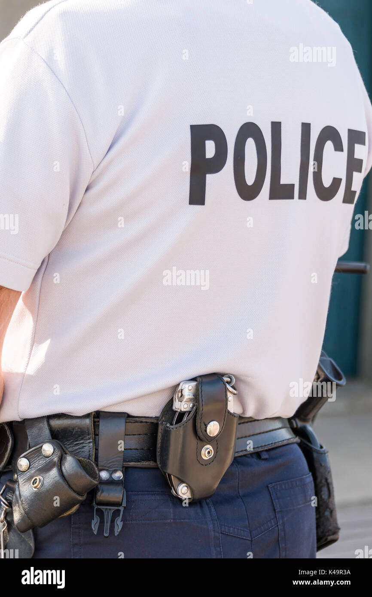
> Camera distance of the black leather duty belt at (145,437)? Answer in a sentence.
The black leather duty belt at (145,437) lies at roughly 114.7 cm from the camera.
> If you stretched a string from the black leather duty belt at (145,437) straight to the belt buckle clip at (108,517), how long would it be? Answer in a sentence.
The black leather duty belt at (145,437) and the belt buckle clip at (108,517) sit about 10.4 cm from each other.
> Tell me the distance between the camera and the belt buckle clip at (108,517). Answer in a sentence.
Measured from the camera, the belt buckle clip at (108,517) is 111.4 cm away.
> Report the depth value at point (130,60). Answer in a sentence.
Looking through the camera, point (130,60) is about 107.4 cm away.
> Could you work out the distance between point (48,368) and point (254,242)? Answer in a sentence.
The actual distance between point (48,368) and point (254,242) is close to 29.0 cm.
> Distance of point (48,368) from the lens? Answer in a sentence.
Point (48,368) appears at a camera distance of 112.4 cm.
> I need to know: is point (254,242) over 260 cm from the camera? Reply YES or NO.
NO.
